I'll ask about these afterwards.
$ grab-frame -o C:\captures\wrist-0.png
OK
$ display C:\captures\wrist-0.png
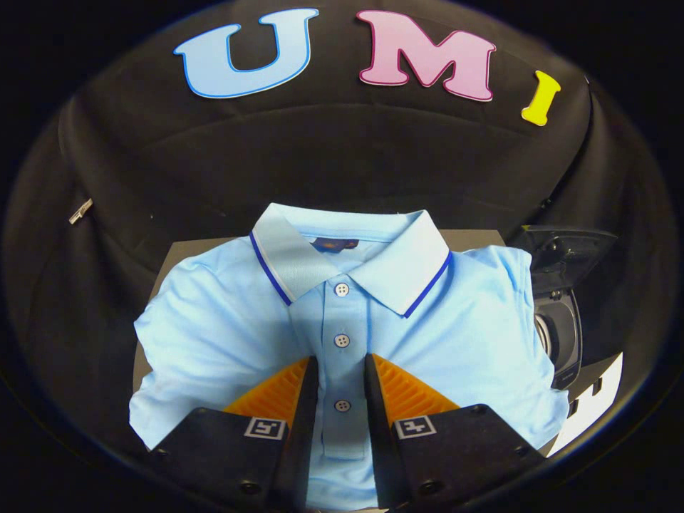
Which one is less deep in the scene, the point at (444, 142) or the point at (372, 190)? Out of the point at (444, 142) and the point at (372, 190), closest to the camera is the point at (444, 142).
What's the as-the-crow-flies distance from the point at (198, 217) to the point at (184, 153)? From the point at (198, 217) to the point at (184, 153) it is 28.1 centimetres.
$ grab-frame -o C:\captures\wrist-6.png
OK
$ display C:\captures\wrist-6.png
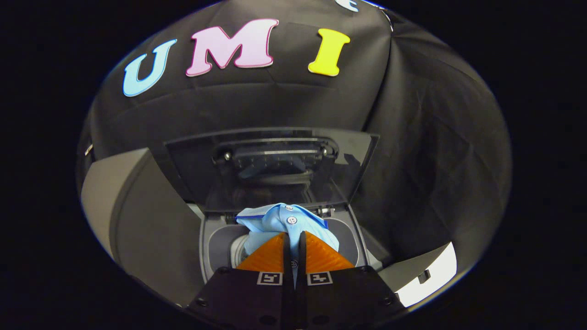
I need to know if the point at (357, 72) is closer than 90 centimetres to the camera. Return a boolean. true
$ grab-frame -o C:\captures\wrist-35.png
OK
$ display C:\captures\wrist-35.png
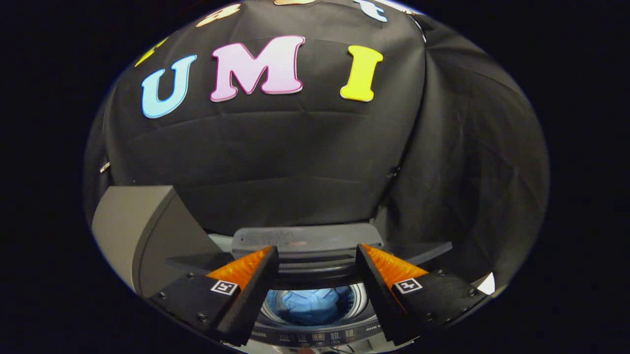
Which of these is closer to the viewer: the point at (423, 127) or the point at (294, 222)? Between the point at (423, 127) and the point at (294, 222), the one that comes first in depth is the point at (423, 127).
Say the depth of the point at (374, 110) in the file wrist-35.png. From where the picture was taken, the point at (374, 110) in the file wrist-35.png is about 52.1 centimetres away.
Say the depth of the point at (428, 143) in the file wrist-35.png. The image puts the point at (428, 143) in the file wrist-35.png at a depth of 50.9 centimetres.
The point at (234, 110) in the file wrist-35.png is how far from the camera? The range from the camera to the point at (234, 110) in the file wrist-35.png is 45.3 centimetres.
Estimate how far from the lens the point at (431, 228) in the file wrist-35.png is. From where the picture was taken, the point at (431, 228) in the file wrist-35.png is about 53.8 centimetres away.
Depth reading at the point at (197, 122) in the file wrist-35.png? The camera sees the point at (197, 122) in the file wrist-35.png at a depth of 43.3 centimetres.
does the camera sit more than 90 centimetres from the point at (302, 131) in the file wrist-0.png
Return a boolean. false
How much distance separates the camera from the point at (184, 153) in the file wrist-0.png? Relative to the camera, the point at (184, 153) in the file wrist-0.png sits at a depth of 45.0 centimetres.
